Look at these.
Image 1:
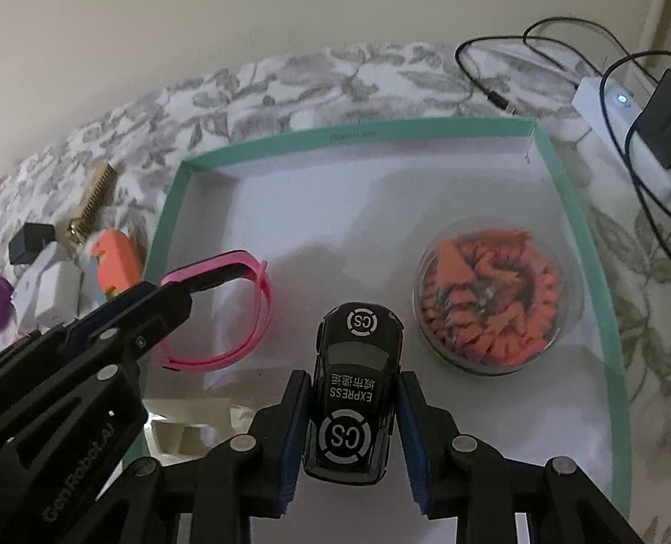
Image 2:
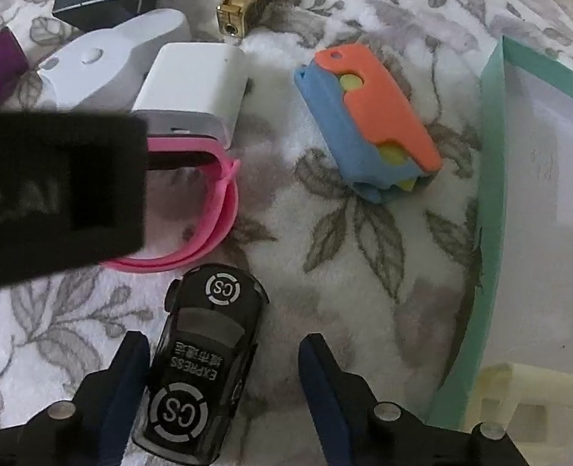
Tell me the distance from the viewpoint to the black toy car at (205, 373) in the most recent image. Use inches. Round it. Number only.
4
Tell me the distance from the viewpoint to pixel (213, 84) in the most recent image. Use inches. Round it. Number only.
5
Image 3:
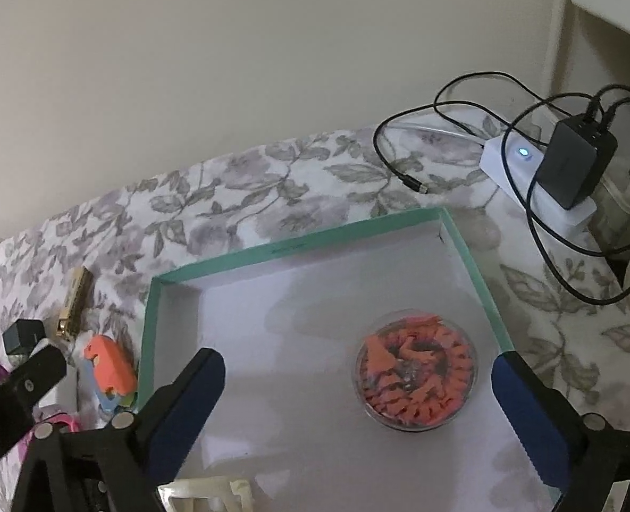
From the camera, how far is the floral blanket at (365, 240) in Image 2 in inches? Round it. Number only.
6
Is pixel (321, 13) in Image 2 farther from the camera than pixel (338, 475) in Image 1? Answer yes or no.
Yes
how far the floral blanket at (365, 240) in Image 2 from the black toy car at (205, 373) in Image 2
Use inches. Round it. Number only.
3
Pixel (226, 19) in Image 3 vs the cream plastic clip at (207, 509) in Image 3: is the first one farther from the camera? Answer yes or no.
Yes
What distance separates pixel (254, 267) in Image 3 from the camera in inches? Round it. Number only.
10
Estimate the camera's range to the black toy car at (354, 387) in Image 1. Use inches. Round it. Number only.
4
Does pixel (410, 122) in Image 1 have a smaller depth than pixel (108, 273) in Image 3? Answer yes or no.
Yes
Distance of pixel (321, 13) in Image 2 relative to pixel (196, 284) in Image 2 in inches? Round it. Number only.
6
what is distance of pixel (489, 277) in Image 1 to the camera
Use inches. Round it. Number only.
5
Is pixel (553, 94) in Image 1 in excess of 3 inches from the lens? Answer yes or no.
Yes
